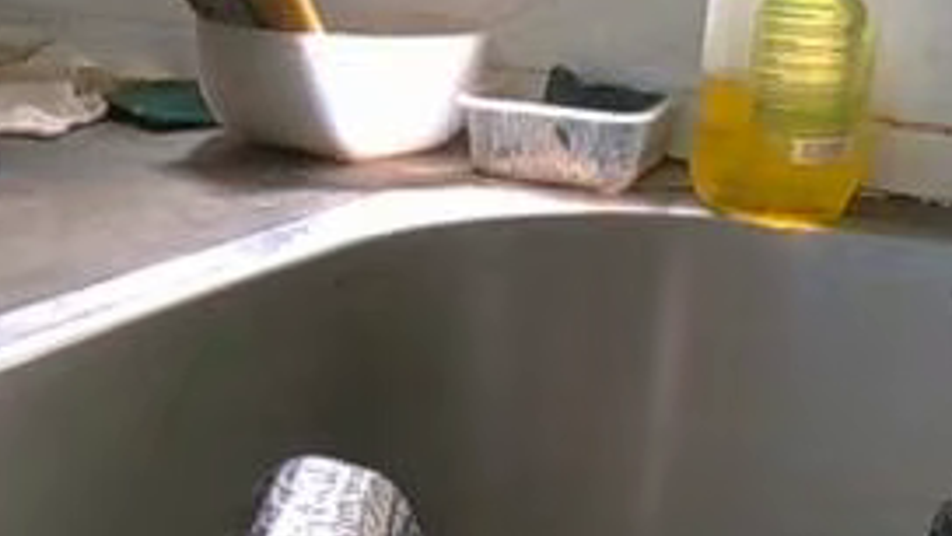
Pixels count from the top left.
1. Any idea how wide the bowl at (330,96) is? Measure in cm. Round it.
Approx. 5 cm
